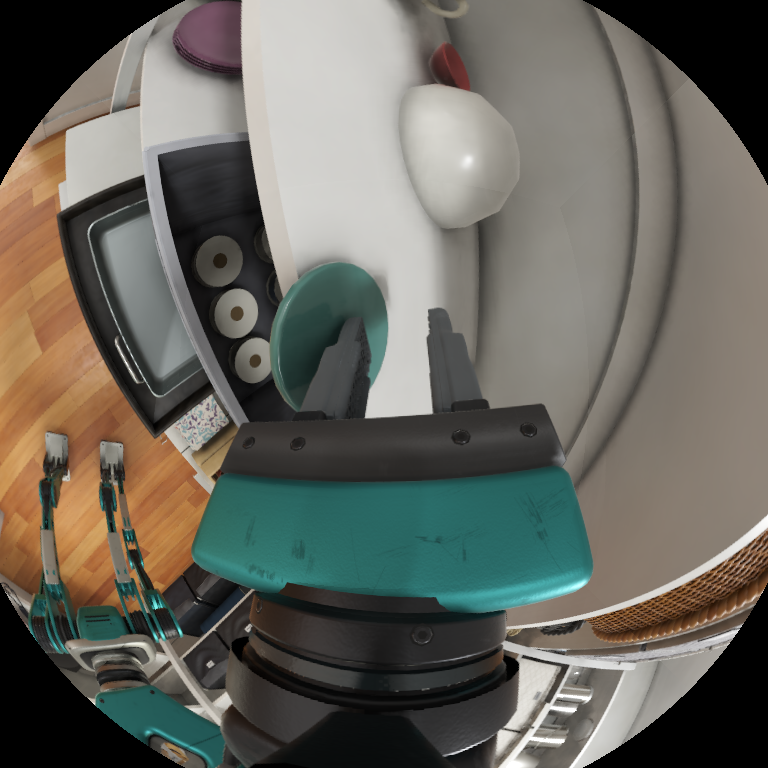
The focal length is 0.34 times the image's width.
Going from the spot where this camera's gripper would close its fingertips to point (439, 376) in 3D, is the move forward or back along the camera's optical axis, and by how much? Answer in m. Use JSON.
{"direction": "back", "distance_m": 0.056}

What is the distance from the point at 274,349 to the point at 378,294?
82mm

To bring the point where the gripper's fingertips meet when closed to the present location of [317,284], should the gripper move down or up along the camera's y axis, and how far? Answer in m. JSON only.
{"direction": "up", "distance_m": 0.020}

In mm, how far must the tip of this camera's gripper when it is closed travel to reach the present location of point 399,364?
80

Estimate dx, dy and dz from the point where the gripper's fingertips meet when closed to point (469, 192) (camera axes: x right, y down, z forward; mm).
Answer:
(63, -130, 18)

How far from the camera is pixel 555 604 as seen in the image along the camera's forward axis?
0.243 meters

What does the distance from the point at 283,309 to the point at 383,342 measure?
0.285ft

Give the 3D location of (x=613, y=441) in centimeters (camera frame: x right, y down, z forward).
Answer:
(40.0, 10.0, 32.2)

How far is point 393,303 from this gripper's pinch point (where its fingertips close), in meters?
0.056

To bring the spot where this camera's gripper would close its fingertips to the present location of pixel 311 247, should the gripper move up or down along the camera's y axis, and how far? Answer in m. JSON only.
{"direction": "up", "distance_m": 0.041}

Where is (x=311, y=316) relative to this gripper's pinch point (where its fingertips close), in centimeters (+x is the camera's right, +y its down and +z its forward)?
(-4.5, -0.4, -2.6)

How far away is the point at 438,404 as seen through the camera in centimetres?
8.5

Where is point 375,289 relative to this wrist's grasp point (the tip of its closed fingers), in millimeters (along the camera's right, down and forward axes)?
(-14, -31, 11)

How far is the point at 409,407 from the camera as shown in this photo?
27.0 cm

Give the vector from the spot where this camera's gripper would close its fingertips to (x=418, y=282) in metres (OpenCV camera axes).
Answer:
(0.023, -0.061, 0.070)

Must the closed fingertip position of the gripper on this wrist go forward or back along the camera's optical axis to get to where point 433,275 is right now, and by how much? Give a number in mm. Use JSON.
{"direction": "forward", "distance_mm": 91}

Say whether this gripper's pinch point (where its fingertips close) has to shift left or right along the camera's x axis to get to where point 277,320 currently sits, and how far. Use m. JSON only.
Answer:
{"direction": "left", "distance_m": 0.058}

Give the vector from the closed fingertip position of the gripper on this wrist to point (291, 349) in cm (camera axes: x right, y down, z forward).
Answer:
(-5.3, 1.3, -3.1)

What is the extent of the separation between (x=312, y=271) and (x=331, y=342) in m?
0.041

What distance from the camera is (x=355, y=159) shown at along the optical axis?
11.9 centimetres
